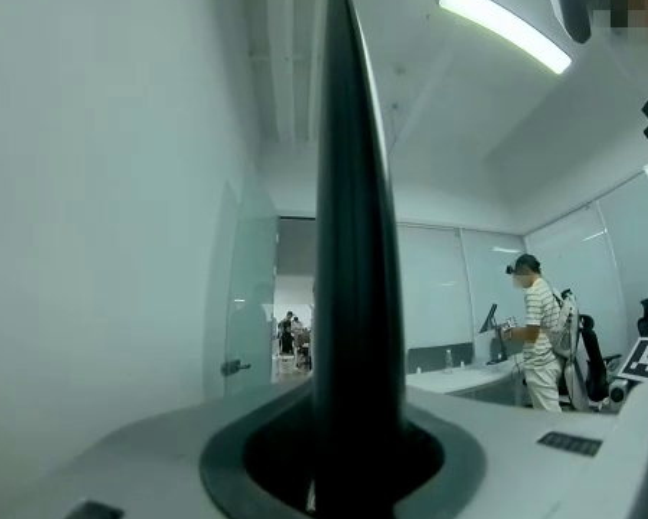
Subtracting the depth of the dark bar at [354, 333] from that of pixel [455, 182] gives 2.27 metres.
Of the two, pixel [429, 91] and pixel [160, 280], the one nearest the camera is pixel [160, 280].
Measured in 3D, the distance from the dark bar at [354, 333] to pixel [511, 196] is 3.65 metres.
The direct distance between pixel [241, 293] and pixel [274, 195] works out to 1.04 metres.
In the comparison between pixel [370, 294] and pixel [274, 195], the closer to the camera is pixel [370, 294].
